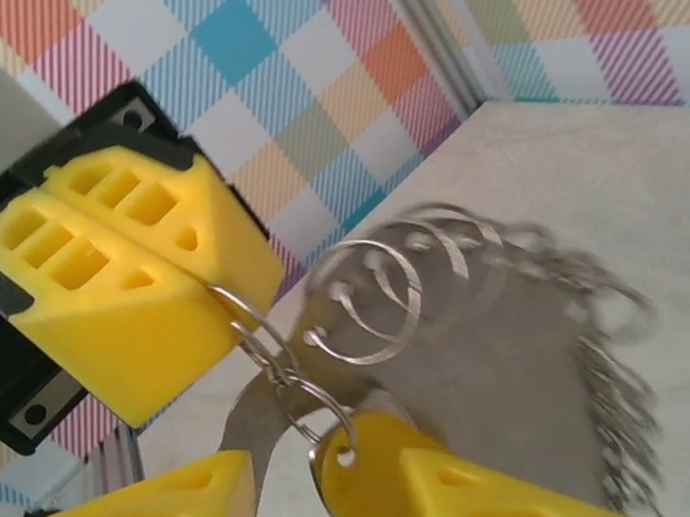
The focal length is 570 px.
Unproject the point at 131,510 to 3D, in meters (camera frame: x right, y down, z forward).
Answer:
(-0.027, 0.032, 0.069)

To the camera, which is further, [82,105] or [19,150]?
[82,105]

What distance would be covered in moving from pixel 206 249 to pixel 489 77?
83.3 centimetres

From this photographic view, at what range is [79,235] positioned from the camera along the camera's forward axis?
0.359 feet

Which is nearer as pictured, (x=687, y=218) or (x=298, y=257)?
(x=687, y=218)

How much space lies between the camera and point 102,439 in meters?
0.808

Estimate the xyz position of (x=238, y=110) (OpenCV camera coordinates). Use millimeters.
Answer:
(-146, -202, 769)

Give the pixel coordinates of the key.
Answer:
(362, 460)

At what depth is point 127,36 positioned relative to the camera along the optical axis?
2.253ft

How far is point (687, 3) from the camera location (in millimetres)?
536

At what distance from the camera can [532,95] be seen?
31.72 inches

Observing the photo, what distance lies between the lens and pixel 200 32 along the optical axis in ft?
2.372

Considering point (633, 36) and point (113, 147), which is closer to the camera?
point (113, 147)

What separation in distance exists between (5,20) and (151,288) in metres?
0.697

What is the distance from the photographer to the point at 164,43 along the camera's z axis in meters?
0.707

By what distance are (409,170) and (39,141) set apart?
792 millimetres

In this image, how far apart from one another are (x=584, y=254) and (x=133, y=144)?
0.481 m

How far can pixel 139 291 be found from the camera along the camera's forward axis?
3.83 inches
